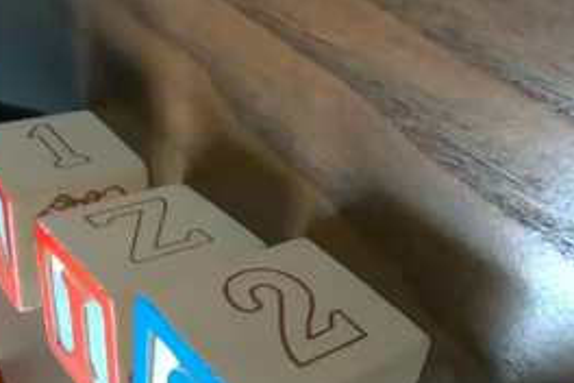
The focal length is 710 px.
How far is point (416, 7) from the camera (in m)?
0.08
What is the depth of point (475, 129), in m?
0.08
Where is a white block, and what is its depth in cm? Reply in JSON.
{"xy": [129, 244], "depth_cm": 11.8}
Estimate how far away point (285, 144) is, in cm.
11.0
